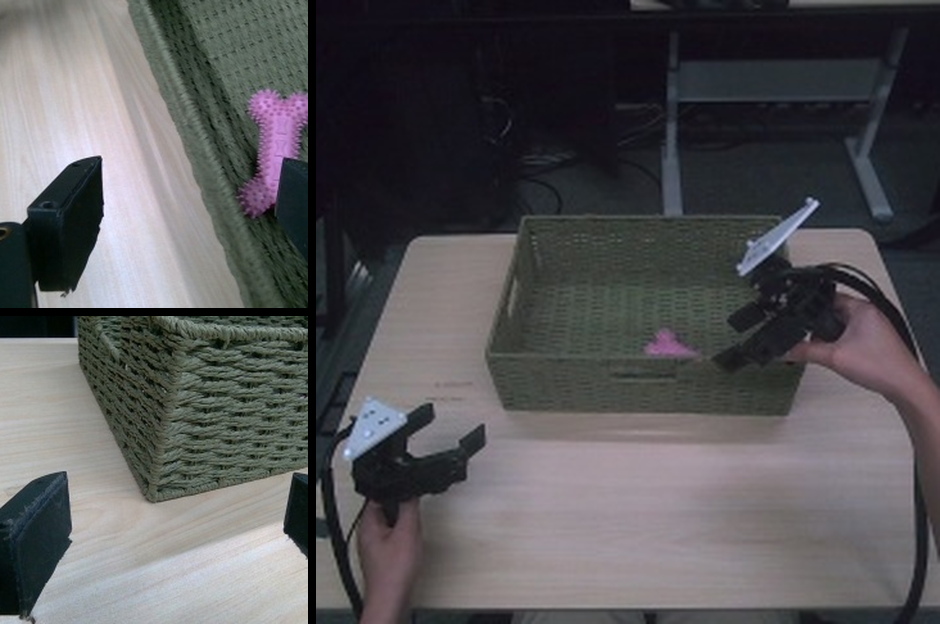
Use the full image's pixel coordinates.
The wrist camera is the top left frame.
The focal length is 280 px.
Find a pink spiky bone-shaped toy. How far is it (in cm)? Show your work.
Pixel: (277, 147)
Endpoints: (272, 204), (284, 99)
Size in pixels = √((284 - 272)² + (204 - 99)²) = 106 px
Actual size ≈ 9.3 cm
Depth = focal length × actual size / size in pixels = 280 × 9.3 / 106 = 24.6 cm
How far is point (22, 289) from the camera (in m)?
0.05
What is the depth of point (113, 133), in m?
0.30
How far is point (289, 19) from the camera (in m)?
0.31
